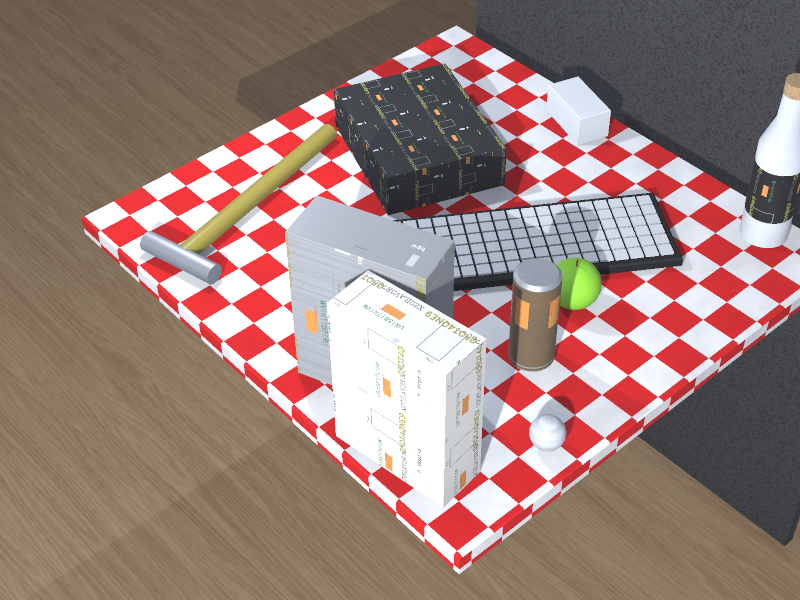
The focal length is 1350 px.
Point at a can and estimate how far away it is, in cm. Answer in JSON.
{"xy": [534, 314], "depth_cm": 146.6}
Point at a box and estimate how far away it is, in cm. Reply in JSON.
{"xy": [419, 138], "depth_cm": 174.7}
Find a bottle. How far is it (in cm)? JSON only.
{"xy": [775, 175], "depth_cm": 160.2}
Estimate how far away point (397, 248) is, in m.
1.367
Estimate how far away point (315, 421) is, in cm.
148.5
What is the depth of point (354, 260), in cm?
136.5
